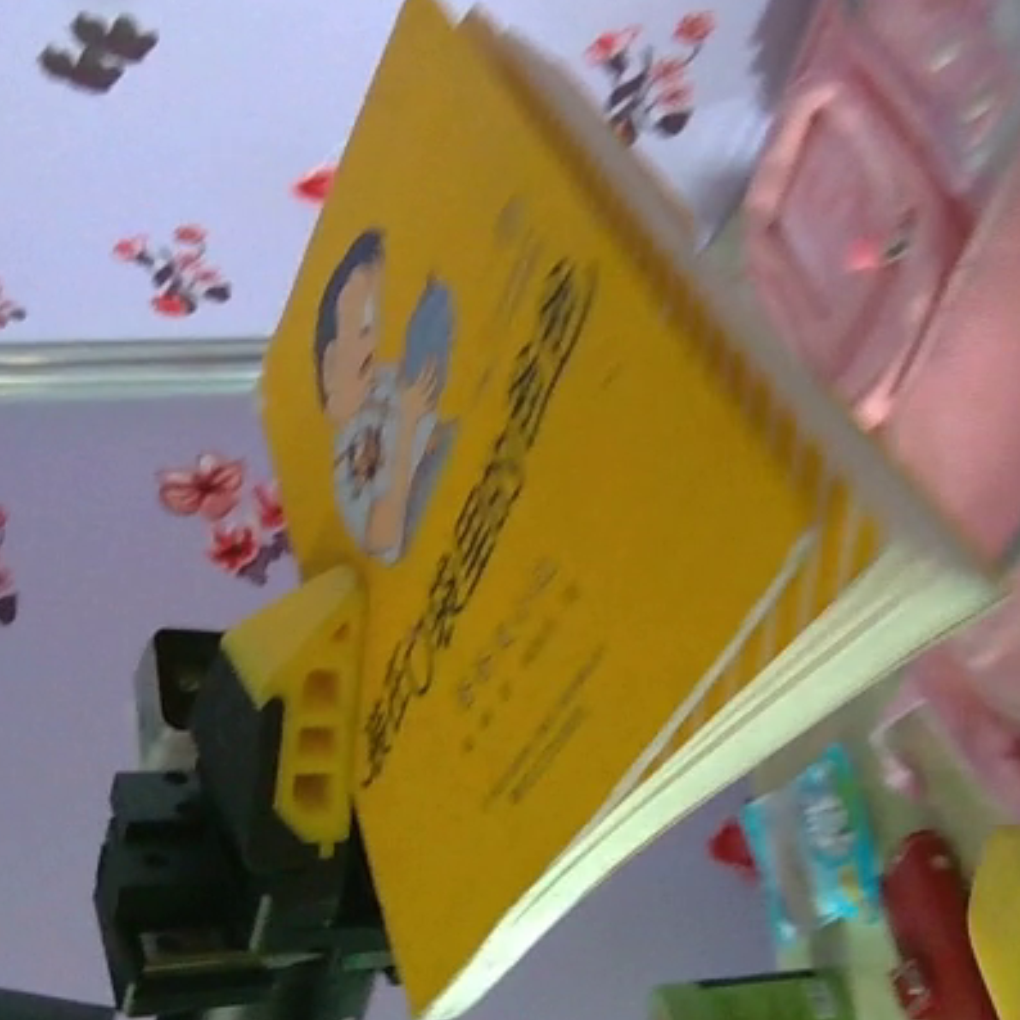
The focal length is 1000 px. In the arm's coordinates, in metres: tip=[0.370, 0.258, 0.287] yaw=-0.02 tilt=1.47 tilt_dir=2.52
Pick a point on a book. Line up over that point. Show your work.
Book: at (602, 497)
Where the gripper would land: right of the image
Error right in the image ~ -0.057 m
Error up in the image ~ 0.046 m
Image right, in the arm's axes = (cos(yaw), sin(yaw)) = (cos(-0.02), sin(-0.02)) = (1.000, -0.020)
Image up, in the arm's axes = (-sin(yaw), cos(yaw)) = (0.020, 1.000)
Move = error right * image right + error up * image up = -0.057 * (1.000, -0.020) + 0.046 * (0.020, 1.000) = (-0.056, 0.047) m
New position = tip + move = (0.370, 0.258) + (-0.056, 0.047) = (0.314, 0.305) m
Length of the move = sqrt((-0.056)**2 + 0.047**2) = 0.073 m
Already lined up (within 0.02 m)? 0.073 >= 0.02, so no
